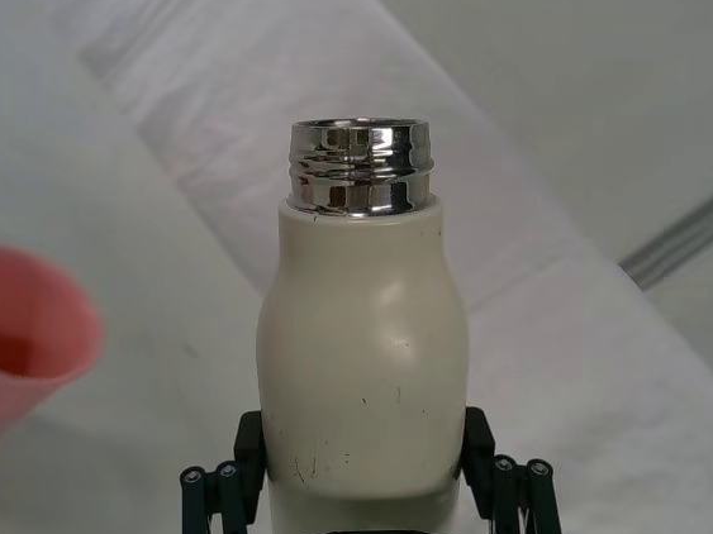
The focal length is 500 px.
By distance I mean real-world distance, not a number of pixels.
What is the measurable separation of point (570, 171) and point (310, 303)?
70.7cm

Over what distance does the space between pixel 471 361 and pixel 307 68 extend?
38.9 cm

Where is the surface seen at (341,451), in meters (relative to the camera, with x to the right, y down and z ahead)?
(-0.004, 0.052, 0.142)

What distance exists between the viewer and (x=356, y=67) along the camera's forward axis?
572 mm

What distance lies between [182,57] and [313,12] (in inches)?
7.11

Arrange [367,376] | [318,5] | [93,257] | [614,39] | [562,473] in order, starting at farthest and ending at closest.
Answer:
[614,39], [318,5], [562,473], [93,257], [367,376]

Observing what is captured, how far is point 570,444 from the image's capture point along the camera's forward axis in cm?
53.4

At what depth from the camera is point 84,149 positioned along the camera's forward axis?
47.1cm

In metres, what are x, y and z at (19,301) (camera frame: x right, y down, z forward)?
(-0.149, 0.015, 0.215)

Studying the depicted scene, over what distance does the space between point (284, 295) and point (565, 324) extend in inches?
18.01

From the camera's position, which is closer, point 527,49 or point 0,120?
point 0,120

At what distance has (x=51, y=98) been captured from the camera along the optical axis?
488mm

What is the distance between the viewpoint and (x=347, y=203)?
13.0 centimetres

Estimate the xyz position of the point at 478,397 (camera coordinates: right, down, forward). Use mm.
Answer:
(135, 145, 556)

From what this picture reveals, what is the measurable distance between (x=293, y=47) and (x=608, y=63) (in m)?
0.46

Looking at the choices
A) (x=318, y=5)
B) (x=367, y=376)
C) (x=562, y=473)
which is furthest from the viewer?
(x=318, y=5)

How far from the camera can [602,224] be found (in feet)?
2.40

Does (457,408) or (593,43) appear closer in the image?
(457,408)

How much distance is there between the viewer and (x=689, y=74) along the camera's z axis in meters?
0.69

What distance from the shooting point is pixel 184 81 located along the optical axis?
0.63m

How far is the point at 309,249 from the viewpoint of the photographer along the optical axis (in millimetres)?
134

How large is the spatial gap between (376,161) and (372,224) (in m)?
0.02

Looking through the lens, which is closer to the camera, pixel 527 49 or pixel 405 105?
pixel 405 105
